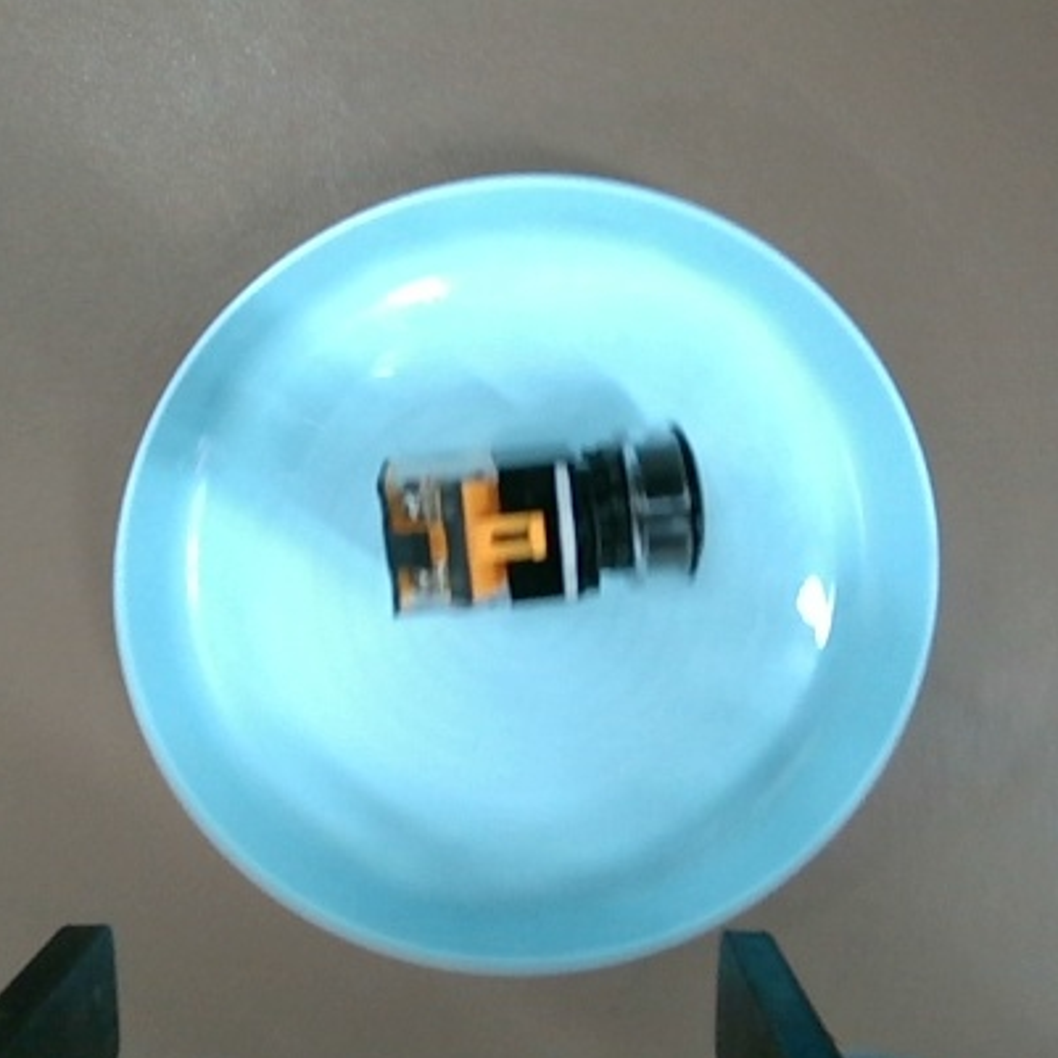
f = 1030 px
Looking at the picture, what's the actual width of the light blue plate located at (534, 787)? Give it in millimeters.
185 mm

